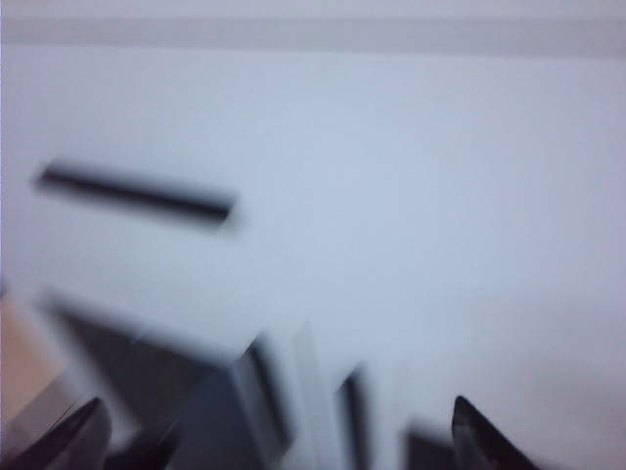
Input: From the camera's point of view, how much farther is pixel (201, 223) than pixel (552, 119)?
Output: 0.122 m.
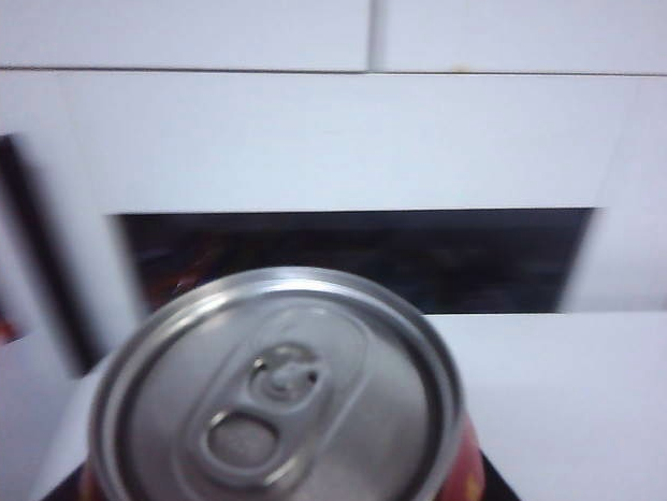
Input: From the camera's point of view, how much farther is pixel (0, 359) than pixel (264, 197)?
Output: 0.054 m.
